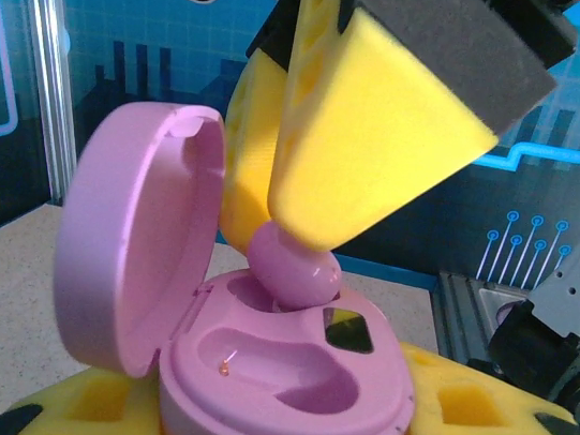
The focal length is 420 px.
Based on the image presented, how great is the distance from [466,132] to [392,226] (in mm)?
657

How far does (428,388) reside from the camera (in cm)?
6.4

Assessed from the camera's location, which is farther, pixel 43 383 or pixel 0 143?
pixel 0 143

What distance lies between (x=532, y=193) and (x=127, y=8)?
27.73 inches

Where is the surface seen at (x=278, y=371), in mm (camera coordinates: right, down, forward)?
(-2, 24, 66)

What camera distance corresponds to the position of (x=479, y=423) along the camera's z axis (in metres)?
0.065

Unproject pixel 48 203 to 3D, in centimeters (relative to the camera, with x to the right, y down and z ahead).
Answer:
(-47.3, -2.8, 80.1)

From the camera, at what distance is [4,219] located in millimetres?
709

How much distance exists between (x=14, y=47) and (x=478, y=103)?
0.792 metres

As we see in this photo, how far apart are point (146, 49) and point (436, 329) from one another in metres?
0.631

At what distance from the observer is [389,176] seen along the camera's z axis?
7.4 centimetres

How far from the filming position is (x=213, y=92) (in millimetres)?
689

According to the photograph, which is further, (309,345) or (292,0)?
(292,0)

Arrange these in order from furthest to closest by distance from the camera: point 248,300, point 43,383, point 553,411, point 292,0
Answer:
point 43,383 > point 292,0 > point 248,300 > point 553,411

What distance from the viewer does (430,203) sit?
0.682 m

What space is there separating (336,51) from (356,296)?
0.158ft

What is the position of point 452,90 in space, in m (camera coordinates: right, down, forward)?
(0.028, -0.022, 0.072)

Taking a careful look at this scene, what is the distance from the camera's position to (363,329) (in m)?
0.074

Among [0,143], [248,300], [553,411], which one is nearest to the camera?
[553,411]

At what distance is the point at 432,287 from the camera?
0.715 meters

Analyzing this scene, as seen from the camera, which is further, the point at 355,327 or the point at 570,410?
the point at 570,410

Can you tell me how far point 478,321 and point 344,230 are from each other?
0.608m

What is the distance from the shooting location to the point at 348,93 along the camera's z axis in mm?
69
